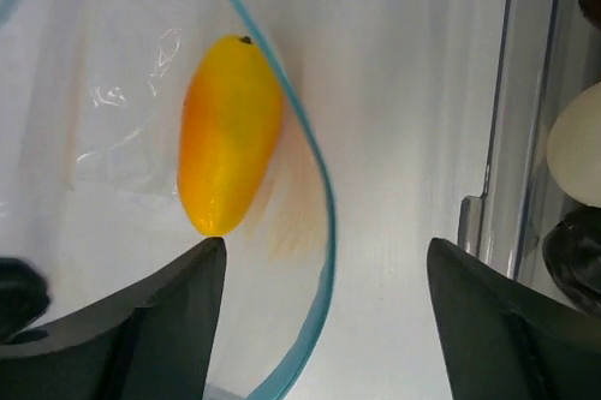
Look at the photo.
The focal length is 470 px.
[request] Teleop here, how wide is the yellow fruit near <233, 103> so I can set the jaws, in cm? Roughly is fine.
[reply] 5 cm
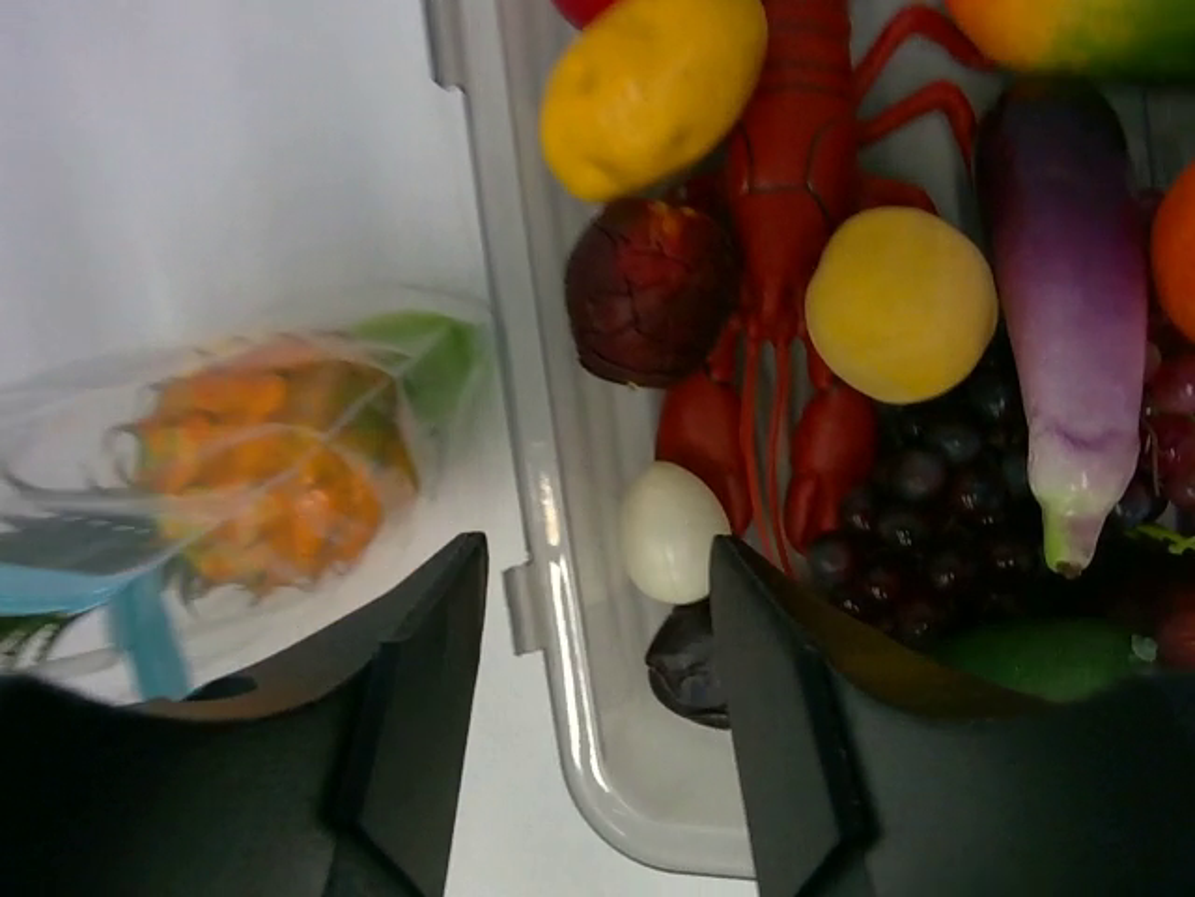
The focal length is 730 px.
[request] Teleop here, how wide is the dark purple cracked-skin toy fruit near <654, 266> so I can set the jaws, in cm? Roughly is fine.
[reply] 6 cm
